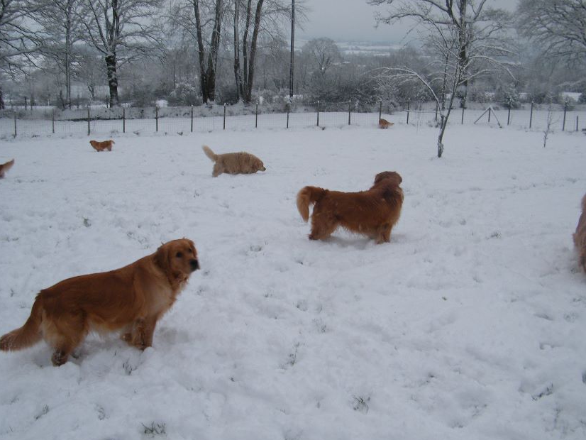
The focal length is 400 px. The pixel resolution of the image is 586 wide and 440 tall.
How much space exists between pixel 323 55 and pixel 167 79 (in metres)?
26.8

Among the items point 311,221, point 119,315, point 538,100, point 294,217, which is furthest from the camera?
point 538,100

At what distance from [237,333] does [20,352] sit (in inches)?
71.4

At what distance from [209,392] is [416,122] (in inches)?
881

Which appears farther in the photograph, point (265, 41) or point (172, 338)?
point (265, 41)

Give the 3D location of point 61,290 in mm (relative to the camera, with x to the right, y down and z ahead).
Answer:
(-1854, 563, 3296)

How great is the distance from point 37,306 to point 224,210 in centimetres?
432

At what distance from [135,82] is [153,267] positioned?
1517 inches

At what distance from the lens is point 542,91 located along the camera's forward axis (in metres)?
34.4

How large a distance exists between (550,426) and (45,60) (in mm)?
29623

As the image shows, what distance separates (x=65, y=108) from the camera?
28.0 metres

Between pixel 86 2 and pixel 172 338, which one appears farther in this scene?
pixel 86 2

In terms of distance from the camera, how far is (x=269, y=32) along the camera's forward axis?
1060 inches

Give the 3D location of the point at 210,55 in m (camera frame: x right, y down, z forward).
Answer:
(-5.38, -10.79, 26.24)

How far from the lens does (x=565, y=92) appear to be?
1521 inches

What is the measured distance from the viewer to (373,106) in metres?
27.6

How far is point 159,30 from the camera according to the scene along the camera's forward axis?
2709 centimetres

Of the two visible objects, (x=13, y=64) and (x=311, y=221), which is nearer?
(x=311, y=221)

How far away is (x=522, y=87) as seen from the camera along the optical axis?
40.4 meters

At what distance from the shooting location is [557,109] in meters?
27.9

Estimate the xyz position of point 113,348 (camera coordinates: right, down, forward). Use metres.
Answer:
(-1.57, 1.12, 3.60)

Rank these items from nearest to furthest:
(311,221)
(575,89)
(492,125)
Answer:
1. (311,221)
2. (492,125)
3. (575,89)

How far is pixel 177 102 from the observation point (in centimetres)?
3098
